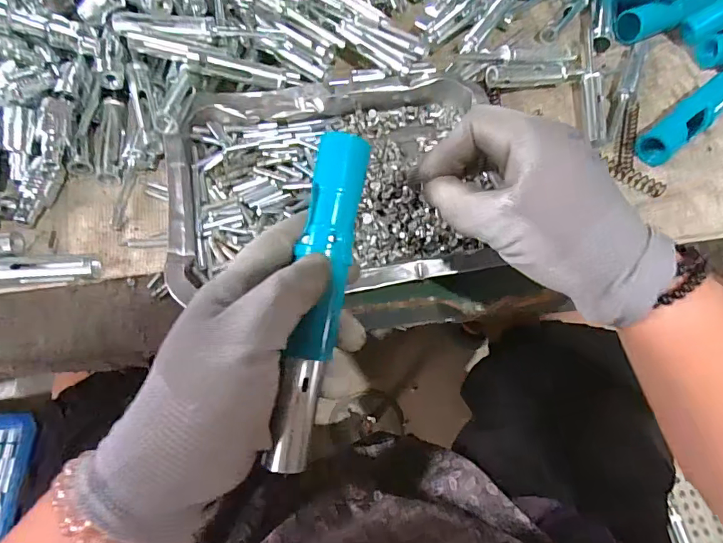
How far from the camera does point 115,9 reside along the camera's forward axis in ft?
1.169

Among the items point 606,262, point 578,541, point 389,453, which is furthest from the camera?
point 389,453

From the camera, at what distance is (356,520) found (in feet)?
1.298

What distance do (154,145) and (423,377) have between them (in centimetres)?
67.4

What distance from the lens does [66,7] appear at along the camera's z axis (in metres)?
0.355

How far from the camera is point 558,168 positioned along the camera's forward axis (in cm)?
22.7

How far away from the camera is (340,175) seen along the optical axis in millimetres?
246

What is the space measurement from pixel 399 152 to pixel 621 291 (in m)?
0.203

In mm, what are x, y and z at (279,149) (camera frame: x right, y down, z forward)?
(-66, -98, 366)

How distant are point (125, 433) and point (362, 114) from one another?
0.976 feet

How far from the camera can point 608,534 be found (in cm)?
35.6

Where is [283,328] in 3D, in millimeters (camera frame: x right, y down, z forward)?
(-34, 25, 199)

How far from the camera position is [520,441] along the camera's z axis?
0.422 meters

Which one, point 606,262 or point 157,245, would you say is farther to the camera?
point 157,245

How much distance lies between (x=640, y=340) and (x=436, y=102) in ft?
0.808

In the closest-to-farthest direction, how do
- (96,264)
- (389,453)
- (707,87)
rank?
(96,264) < (707,87) < (389,453)

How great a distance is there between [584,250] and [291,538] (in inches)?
12.15

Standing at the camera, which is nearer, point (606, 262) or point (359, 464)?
point (606, 262)

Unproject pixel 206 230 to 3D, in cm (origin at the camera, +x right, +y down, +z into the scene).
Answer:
(-10.8, -2.9, 32.0)

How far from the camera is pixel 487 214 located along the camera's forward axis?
0.243 metres

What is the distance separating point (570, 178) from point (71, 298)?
316 millimetres

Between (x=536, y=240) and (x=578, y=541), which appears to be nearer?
(x=536, y=240)

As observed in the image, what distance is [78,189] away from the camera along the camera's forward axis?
34.5 cm
